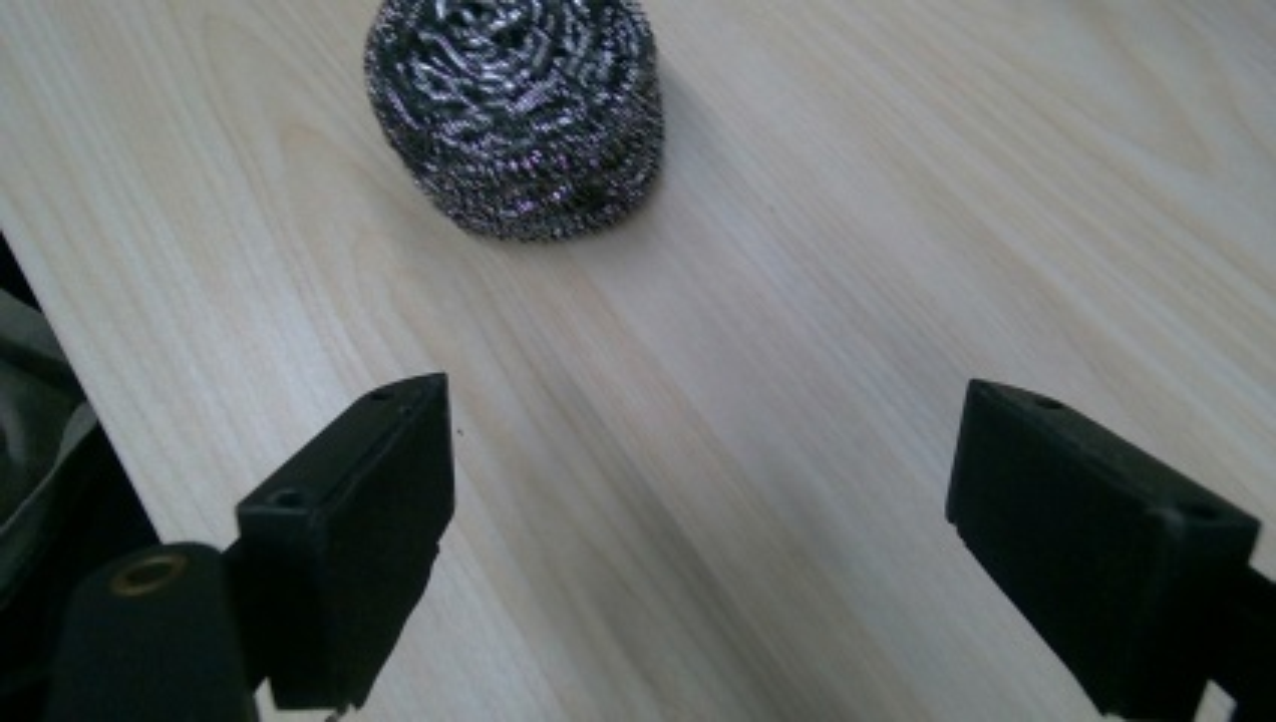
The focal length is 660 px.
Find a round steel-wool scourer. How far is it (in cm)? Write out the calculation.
Location: (513, 82)
Endpoints: (380, 120), (660, 120)
Apparent span = 660 − 380 = 280 px
True span ≈ 5.4 cm
Depth = focal length × true span ÷ apparent span = 660 × 5.4 ÷ 280 = 12.7 cm
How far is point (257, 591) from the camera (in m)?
0.062
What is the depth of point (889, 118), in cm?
15.8
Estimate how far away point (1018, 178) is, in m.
0.153
